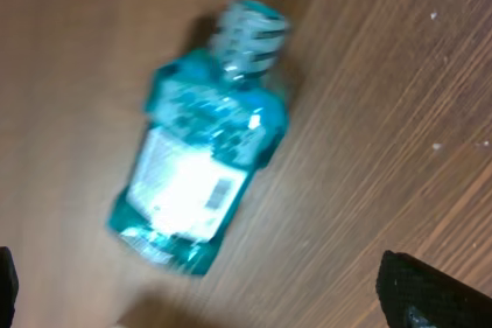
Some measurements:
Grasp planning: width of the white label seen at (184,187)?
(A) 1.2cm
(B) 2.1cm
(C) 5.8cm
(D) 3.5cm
(C)
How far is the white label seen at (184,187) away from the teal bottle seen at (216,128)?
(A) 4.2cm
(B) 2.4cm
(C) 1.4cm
(A)
